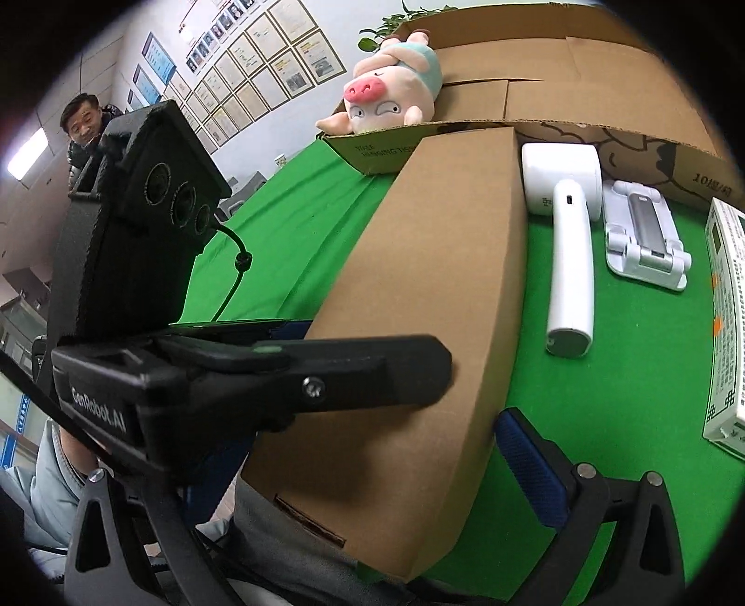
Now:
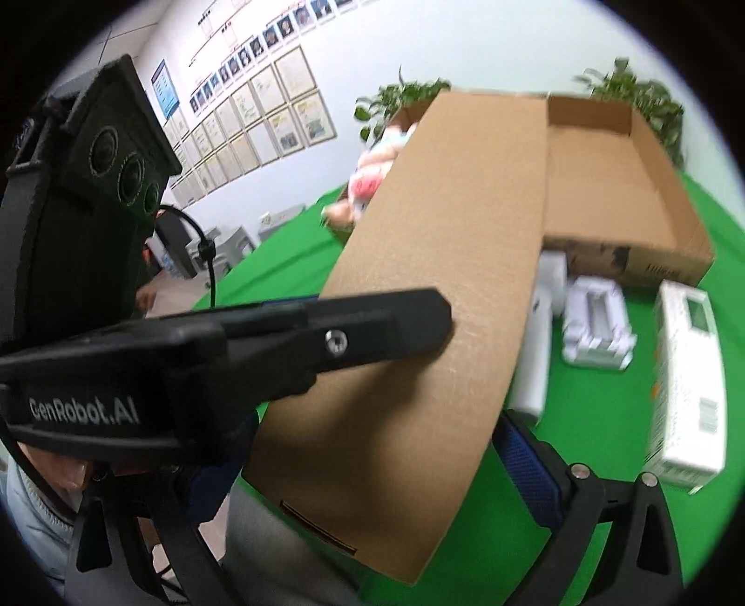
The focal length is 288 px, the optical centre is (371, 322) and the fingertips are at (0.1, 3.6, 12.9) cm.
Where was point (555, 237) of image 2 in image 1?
[585, 125]
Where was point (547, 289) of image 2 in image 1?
[582, 184]
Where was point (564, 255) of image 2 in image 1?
[595, 153]
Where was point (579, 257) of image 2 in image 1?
[617, 153]
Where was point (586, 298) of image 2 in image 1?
[629, 202]
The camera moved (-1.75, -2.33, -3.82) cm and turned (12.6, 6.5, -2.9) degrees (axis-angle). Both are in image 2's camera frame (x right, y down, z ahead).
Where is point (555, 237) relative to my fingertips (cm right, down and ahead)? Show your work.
In image 1: (585, 125)
Lens distortion: too large to triangulate
Estimated depth ≈ 19.8 cm
Right of the camera ≈ 15.5 cm
Down from the camera ≈ -7.2 cm
From the fingertips = (right, down, depth) - fingertips = (15.5, -7.2, 19.8) - (0.1, 3.6, 12.9) = (15.4, -10.8, 6.9) cm
Between the fingers? no
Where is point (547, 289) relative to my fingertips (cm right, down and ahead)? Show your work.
In image 1: (582, 184)
Lens distortion: too large to triangulate
Estimated depth ≈ 19.8 cm
Right of the camera ≈ 14.1 cm
Down from the camera ≈ -2.7 cm
From the fingertips = (right, down, depth) - fingertips = (14.1, -2.7, 19.8) - (0.1, 3.6, 12.9) = (14.0, -6.3, 6.9) cm
Between the fingers? no
